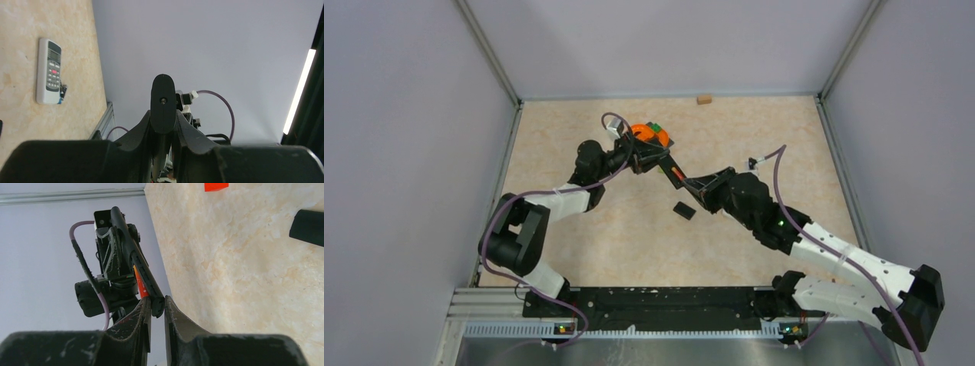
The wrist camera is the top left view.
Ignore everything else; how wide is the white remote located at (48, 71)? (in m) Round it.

About 0.05 meters.

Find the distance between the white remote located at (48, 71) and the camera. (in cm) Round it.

It's 33 centimeters away.

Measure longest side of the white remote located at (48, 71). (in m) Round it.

Roughly 0.13 meters.

